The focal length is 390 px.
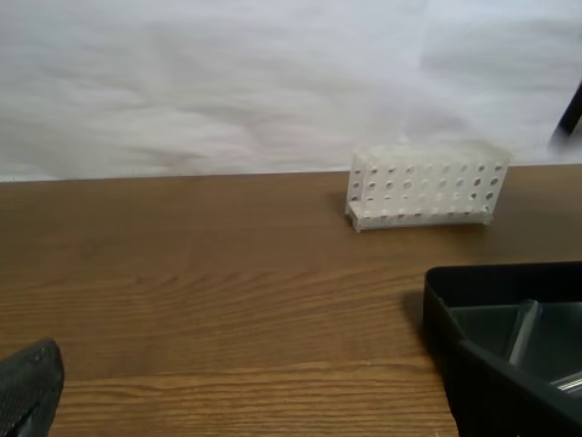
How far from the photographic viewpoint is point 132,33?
0.510 meters

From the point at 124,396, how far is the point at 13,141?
0.479 metres

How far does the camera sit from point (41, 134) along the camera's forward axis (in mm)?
556

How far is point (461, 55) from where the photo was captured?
1.967 ft

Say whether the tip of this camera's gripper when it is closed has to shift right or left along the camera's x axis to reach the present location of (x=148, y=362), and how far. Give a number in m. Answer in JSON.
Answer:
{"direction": "left", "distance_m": 0.103}

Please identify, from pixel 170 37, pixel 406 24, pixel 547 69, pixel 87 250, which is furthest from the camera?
pixel 547 69

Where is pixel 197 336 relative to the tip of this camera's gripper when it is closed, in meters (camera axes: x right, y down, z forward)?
(-0.070, 0.064, 0.231)

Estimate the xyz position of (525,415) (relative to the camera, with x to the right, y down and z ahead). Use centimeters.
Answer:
(4.2, 3.5, 7.4)

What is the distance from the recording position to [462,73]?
614 mm

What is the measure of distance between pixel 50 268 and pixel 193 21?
1.193 feet

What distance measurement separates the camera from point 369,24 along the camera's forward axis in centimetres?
55.7

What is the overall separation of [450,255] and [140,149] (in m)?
0.459

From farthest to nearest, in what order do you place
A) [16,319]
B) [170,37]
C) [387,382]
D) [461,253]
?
[170,37]
[461,253]
[16,319]
[387,382]

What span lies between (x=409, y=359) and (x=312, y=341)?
77 mm

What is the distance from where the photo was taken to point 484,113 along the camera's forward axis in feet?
2.145

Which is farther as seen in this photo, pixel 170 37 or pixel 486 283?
pixel 170 37

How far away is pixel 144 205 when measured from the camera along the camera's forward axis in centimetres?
52.8

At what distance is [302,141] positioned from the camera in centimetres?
62.7

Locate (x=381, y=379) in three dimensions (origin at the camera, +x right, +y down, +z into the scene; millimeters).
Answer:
(68, 122, 304)

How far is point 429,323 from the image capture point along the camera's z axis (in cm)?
34.3

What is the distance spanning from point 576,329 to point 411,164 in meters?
0.217

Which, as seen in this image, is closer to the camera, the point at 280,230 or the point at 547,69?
the point at 280,230

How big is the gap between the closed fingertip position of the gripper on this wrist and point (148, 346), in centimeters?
25.3

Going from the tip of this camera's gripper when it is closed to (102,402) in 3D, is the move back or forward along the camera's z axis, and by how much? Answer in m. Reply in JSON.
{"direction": "forward", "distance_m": 0.170}

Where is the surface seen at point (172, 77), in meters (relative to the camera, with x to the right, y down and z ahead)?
(-0.169, -0.202, 0.547)

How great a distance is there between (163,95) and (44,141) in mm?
199
